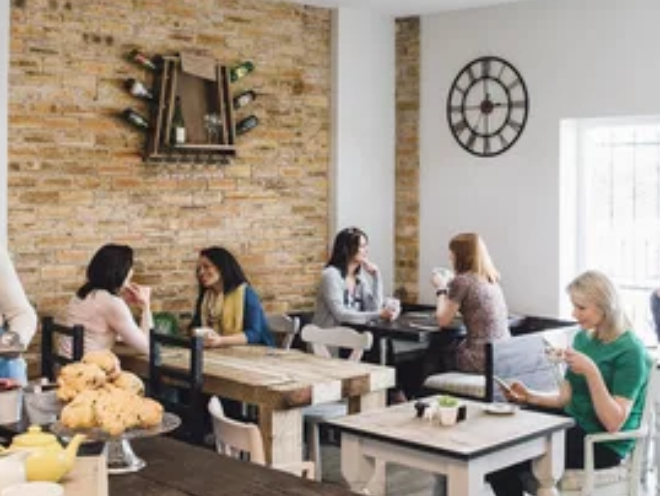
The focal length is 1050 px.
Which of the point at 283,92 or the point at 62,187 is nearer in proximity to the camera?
the point at 62,187

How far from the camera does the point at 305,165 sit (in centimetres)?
755

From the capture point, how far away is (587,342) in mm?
4198

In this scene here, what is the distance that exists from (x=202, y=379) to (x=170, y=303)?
2.55 meters

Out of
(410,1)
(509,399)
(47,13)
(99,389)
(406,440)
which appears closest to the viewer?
(99,389)

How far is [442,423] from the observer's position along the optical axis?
12.4 ft

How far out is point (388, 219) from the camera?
8.01 meters

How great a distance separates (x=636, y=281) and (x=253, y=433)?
4.36m

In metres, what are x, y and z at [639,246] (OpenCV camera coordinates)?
(2.07, -0.01, 6.92)

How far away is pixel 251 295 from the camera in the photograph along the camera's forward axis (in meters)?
5.65

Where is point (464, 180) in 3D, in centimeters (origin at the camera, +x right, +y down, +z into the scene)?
(99, -49, 765)

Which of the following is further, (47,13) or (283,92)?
(283,92)

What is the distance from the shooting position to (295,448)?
4.44 meters

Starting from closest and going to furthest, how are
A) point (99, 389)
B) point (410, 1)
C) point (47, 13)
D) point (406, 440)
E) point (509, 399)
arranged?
point (99, 389)
point (406, 440)
point (509, 399)
point (47, 13)
point (410, 1)

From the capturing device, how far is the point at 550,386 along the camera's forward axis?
5.34 metres

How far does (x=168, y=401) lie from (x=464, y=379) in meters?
2.09

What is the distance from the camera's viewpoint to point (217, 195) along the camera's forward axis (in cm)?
705

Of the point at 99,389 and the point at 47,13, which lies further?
the point at 47,13

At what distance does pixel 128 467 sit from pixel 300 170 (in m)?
5.38

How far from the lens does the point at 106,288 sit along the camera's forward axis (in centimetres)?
506

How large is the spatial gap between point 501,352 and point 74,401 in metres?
2.88

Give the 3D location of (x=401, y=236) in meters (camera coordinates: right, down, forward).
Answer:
(0.55, -0.08, 8.00)

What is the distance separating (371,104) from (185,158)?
1.69 metres
